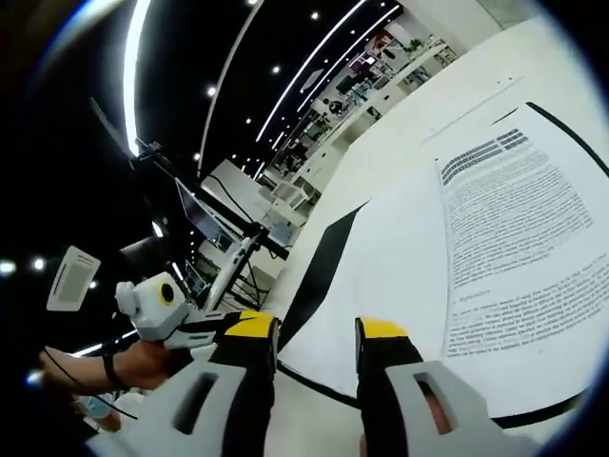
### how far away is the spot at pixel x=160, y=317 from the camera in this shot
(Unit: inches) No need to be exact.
6 inches

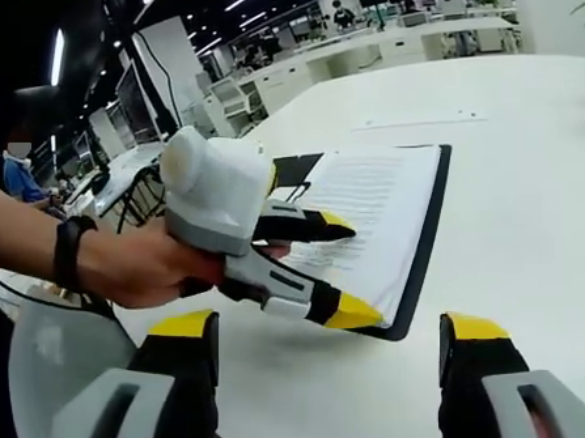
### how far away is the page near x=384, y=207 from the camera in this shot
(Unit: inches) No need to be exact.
13 inches

